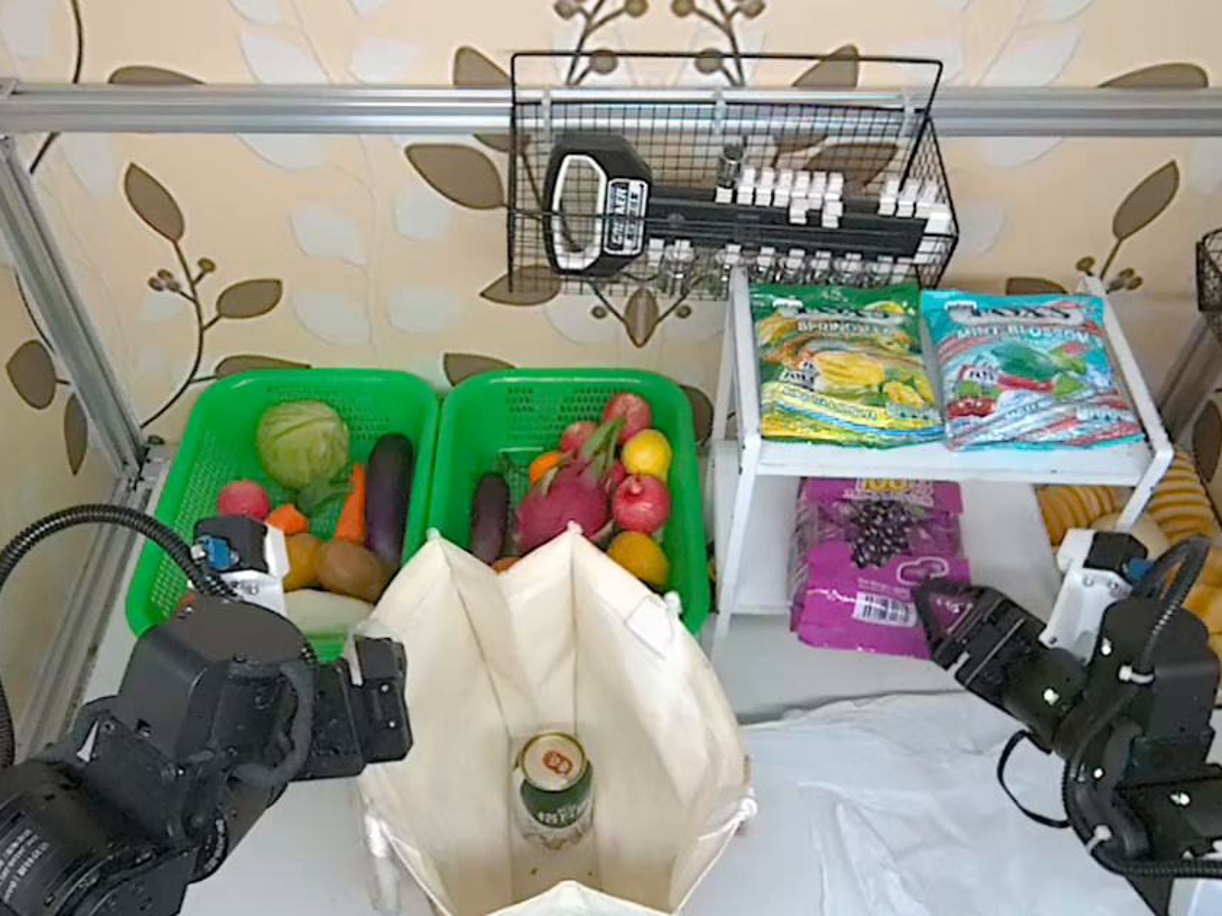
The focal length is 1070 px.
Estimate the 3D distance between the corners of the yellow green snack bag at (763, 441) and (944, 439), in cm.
13.0
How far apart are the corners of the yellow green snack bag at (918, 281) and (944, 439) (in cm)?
15.5
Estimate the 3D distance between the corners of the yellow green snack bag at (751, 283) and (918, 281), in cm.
13.1
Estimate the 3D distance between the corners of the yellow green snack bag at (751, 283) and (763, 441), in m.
0.159
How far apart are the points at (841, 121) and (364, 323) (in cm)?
51.4
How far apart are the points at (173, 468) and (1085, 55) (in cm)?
92.8
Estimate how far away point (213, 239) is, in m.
1.055
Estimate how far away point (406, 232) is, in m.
1.037
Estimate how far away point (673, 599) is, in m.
0.749
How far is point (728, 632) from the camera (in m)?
0.908
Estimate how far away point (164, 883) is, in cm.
42.8
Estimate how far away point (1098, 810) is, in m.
0.619
